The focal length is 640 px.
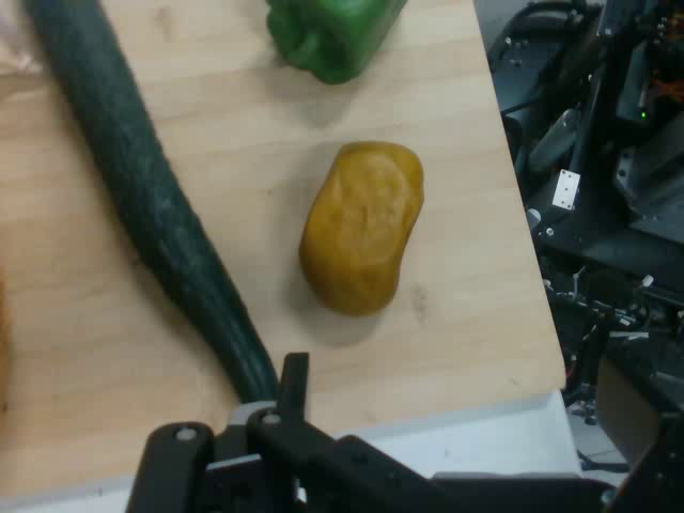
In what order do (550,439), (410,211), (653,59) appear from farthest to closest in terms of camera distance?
(653,59), (550,439), (410,211)

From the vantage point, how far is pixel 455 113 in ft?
1.228

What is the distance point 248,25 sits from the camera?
37.9 centimetres

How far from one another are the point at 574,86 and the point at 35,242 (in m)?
0.623

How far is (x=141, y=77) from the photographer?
0.369m

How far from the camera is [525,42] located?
2.871ft

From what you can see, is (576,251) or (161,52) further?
(576,251)

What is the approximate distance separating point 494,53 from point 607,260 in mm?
325

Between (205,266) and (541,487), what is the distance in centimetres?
23.7

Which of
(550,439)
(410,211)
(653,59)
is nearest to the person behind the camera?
(410,211)

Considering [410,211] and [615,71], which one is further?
[615,71]

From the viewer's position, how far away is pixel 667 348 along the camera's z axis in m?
0.713

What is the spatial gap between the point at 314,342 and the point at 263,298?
0.036 m

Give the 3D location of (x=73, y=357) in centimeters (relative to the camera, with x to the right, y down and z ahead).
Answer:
(-13.9, 5.3, 33.7)

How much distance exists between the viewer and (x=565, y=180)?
25.63 inches

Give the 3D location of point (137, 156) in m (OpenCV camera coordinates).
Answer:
(-0.102, -0.050, 0.324)

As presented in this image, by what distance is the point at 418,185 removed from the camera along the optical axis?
32.2 centimetres

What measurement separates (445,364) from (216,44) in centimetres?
22.3

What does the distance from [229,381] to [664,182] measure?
511 mm

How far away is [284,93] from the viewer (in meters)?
0.372

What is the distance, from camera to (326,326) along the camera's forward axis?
346mm

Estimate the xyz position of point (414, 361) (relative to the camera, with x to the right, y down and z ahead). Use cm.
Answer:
(3.8, 5.7, 34.5)

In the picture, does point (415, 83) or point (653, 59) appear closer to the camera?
point (415, 83)
